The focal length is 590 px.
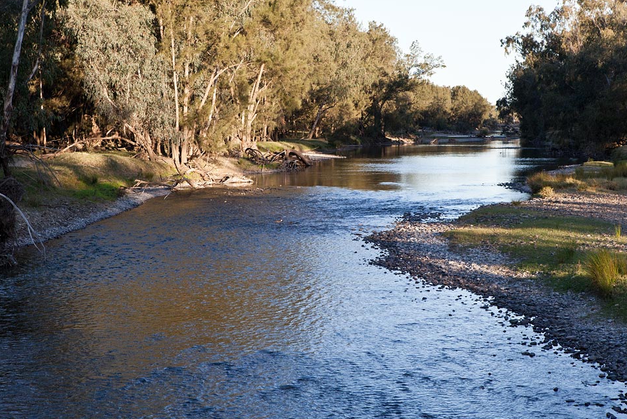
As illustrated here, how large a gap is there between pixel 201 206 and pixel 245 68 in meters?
31.9

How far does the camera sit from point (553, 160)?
72.8 meters

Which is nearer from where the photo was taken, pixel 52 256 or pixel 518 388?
pixel 518 388

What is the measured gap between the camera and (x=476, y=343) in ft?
46.6

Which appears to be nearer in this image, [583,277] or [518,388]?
[518,388]

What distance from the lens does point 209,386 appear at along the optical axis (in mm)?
12142

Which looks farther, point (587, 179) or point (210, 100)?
point (210, 100)

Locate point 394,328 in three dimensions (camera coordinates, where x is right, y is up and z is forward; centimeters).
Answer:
(209, -309, 1542)

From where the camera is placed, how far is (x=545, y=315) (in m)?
15.6

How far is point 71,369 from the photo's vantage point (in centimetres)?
1296

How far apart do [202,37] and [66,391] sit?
4240cm

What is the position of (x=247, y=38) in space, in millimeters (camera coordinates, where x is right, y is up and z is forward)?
(-6235, 16136, 55955)

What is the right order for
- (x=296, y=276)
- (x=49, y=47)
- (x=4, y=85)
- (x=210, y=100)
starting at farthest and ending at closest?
(x=210, y=100), (x=49, y=47), (x=4, y=85), (x=296, y=276)

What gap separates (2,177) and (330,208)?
19.3m

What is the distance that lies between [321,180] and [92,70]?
67.8 feet

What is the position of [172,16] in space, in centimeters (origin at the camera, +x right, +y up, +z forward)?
(-1112, 1524, 4681)

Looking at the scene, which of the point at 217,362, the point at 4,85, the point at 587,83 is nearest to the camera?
the point at 217,362

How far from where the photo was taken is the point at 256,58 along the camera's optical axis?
2424 inches

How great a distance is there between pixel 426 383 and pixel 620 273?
25.9 ft

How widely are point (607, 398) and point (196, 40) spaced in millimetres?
45696

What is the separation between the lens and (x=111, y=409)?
11167 mm

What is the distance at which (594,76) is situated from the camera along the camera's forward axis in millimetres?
73543

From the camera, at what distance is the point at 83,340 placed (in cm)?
1469
